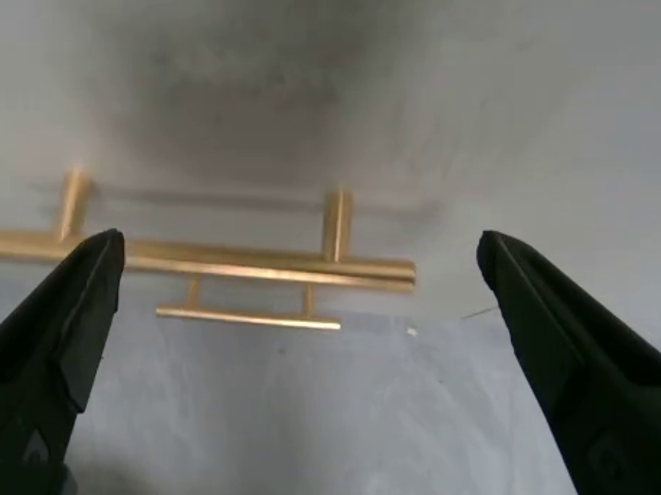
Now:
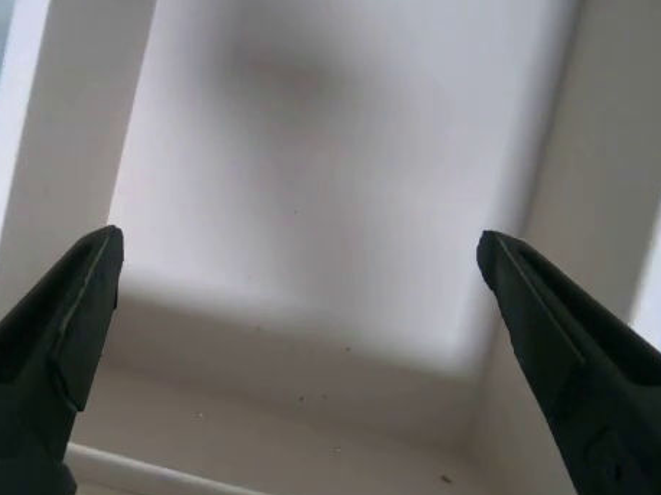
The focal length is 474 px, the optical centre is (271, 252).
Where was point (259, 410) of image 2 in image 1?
out of view
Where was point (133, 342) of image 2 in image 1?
out of view
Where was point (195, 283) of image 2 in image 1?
out of view
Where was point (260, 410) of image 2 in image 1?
out of view
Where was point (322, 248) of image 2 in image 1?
out of view
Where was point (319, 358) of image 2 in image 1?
out of view
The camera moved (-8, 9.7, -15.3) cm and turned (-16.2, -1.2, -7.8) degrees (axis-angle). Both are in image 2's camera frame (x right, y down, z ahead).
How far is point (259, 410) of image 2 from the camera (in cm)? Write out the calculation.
Match in image 1: out of view, so can't triangulate
Estimated depth: about 37.3 cm
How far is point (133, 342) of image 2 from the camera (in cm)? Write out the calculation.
Match in image 1: out of view, so can't triangulate
Estimated depth: about 38.8 cm
